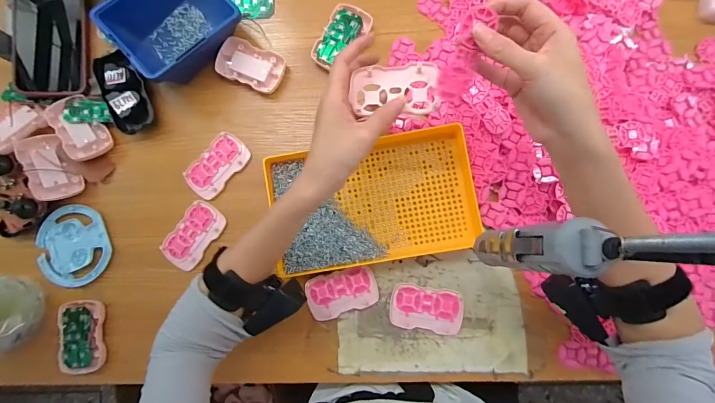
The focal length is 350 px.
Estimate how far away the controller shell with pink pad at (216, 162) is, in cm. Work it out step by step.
Edges: (241, 141), (193, 191)
True size ~ 9.2 cm
Size in pixels = sqrt((241 - 193)**2 + (191 - 141)**2) = 69 px
Depth = focal length * true size / size in pixels = 350 * 9.2 / 69 = 46.7 cm
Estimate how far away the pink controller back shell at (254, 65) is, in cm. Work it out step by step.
Edges: (218, 51), (282, 79)
True size ~ 9.2 cm
Size in pixels = sqrt((282 - 218)**2 + (79 - 51)**2) = 70 px
Depth = focal length * true size / size in pixels = 350 * 9.2 / 70 = 46.0 cm
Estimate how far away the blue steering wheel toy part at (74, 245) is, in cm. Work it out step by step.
Edges: (74, 204), (74, 288)
True size ~ 11.3 cm
Size in pixels = 288 - 204 = 84 px
Depth = focal length * true size / size in pixels = 350 * 11.3 / 84 = 47.1 cm
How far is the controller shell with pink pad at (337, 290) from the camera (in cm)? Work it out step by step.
Edges: (307, 302), (377, 284)
True size ~ 9.1 cm
Size in pixels = sqrt((377 - 307)**2 + (302 - 284)**2) = 72 px
Depth = focal length * true size / size in pixels = 350 * 9.1 / 72 = 44.2 cm
